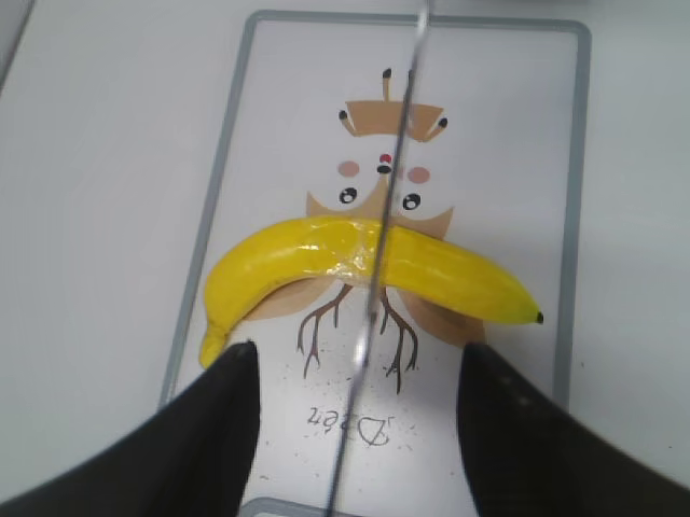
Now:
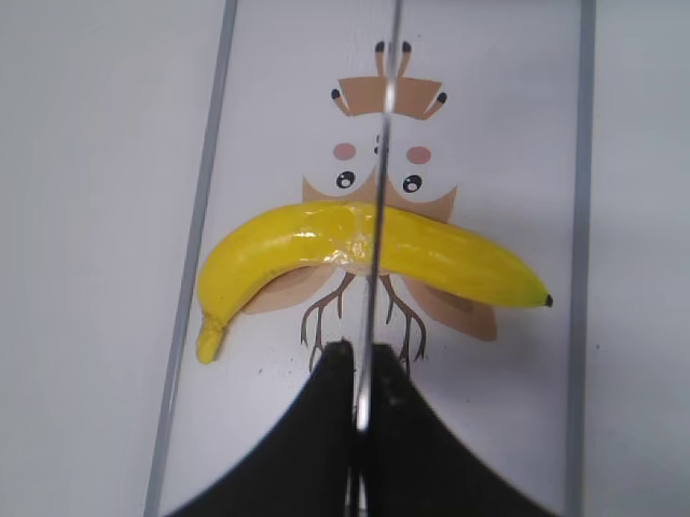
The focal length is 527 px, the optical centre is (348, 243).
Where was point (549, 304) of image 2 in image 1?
[540, 321]
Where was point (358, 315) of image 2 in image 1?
[356, 325]
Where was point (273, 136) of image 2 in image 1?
[280, 152]
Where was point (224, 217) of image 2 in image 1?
[230, 227]
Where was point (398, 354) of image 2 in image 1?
[391, 364]
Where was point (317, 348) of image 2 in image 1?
[312, 356]
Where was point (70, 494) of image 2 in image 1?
hidden
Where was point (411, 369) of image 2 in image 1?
[402, 379]
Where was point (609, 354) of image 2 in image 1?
[594, 372]
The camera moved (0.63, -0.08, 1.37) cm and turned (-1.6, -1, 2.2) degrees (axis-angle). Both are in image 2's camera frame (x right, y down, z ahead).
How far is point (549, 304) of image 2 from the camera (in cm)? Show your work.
Same point in image 1: (540, 321)
Lens distortion: small
With the camera's turn undone = (540, 321) rotated by (1.6, 1, -2.2) degrees = (552, 299)
Disparity in y = 299 − 304 = -5 px, too small to triangulate
Estimated depth ≈ 25.9 cm
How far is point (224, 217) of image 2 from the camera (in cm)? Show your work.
Same point in image 1: (230, 227)
Lens distortion: small
With the camera's turn undone = (230, 227) rotated by (1.6, 1, -2.2) degrees = (239, 217)
Disparity in x = 239 − 224 = 15 px
Pixels from centre = 239 − 348 = -109 px
Depth = (focal length × move right − pixels from centre × move ahead) ÷ disparity = (527 × 0.63 − (-109) × 1.37) ÷ 15 = (332.01 − (-149.33)) ÷ 15 = 481.34 ÷ 15 = 32.1 cm
